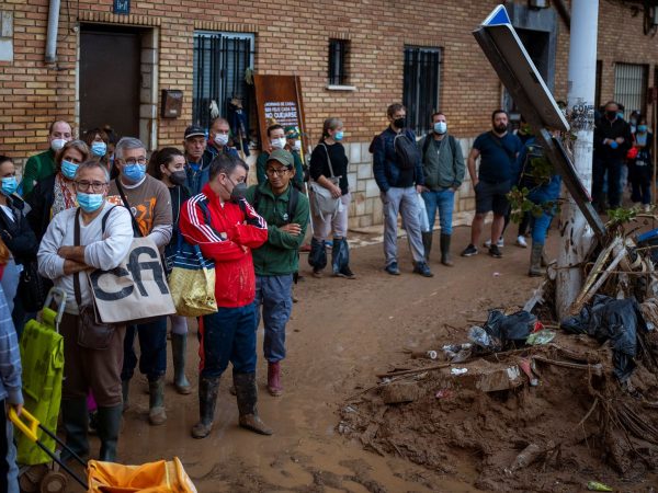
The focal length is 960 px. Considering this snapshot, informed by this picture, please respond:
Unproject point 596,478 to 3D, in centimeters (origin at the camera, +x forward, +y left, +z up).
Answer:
(624, -174, -152)

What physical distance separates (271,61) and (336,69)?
59.6 inches

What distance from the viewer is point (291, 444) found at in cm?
644

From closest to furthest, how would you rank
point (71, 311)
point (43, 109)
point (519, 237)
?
point (71, 311) → point (43, 109) → point (519, 237)

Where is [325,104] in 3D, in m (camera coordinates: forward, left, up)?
(13.70, 0.05, 2.02)

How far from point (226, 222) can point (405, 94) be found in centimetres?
951

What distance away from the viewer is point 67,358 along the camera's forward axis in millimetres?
5649

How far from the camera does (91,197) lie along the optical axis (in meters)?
5.49

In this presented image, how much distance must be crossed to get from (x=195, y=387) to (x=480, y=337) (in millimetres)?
2211

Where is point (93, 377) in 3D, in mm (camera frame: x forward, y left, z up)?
(5613, 1358, -757)

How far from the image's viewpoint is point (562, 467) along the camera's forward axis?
6.28m

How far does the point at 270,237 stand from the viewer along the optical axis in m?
6.67

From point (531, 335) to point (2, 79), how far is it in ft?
20.1

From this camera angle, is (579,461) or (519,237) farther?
(519,237)

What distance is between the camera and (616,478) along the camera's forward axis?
20.6ft

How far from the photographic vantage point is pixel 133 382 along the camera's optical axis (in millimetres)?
7474

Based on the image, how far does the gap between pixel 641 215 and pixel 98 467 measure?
576cm

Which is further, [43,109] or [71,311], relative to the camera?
[43,109]

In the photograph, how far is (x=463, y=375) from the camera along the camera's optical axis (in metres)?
6.82

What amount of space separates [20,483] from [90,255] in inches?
53.6

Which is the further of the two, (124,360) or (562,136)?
(562,136)

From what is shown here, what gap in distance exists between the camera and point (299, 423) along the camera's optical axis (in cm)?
681

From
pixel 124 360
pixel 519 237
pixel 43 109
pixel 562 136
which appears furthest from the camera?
pixel 519 237
